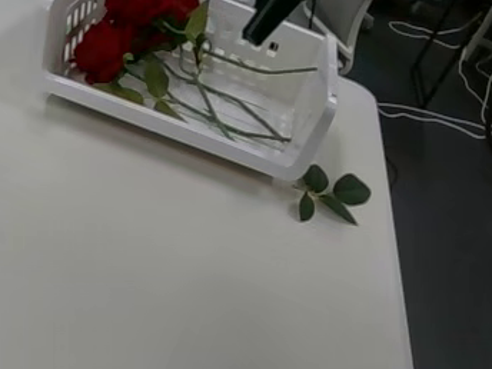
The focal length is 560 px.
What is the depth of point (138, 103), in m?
0.72
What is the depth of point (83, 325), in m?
0.48
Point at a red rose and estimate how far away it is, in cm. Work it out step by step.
Position in the image: (103, 49)
Endpoints: (81, 43), (123, 60)
Apparent size = √((123 - 81)² + (60 - 43)²) = 45 px
Actual size ≈ 5.9 cm
Depth = focal length × actual size / apparent size = 560 × 5.9 / 45 = 73.4 cm
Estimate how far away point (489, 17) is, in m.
3.34
